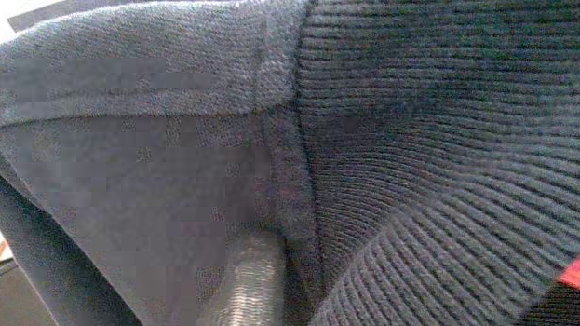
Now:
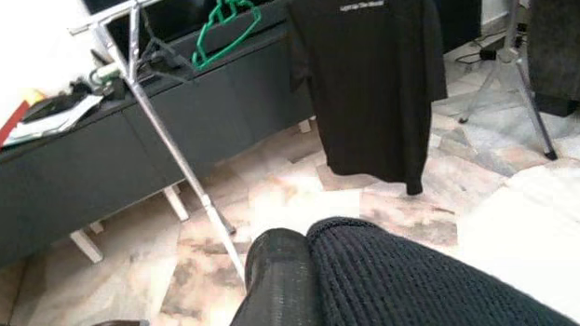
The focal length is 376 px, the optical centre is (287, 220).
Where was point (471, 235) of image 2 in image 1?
hidden
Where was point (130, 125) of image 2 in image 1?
hidden
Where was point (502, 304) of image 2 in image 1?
on the gripper
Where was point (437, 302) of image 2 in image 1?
on the gripper
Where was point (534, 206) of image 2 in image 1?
hidden
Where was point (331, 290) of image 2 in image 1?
on the gripper
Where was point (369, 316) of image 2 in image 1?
on the gripper
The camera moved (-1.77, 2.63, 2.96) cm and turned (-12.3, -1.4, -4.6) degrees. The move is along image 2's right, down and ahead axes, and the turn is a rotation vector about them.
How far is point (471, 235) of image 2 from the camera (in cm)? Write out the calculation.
Same point in image 1: hidden, so can't triangulate
Depth ≈ 107.5 cm
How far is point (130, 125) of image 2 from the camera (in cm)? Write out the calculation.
Same point in image 1: hidden, so can't triangulate
Depth ≈ 123.2 cm
